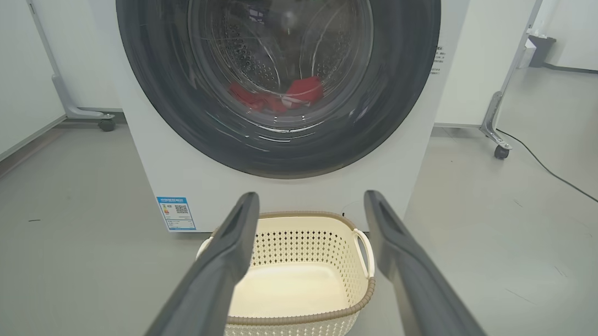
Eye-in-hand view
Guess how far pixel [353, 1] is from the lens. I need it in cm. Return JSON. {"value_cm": 40.2}
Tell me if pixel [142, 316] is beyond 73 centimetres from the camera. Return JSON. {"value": false}
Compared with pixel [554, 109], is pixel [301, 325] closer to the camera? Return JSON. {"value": true}
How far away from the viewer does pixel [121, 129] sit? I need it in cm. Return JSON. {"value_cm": 111.7}
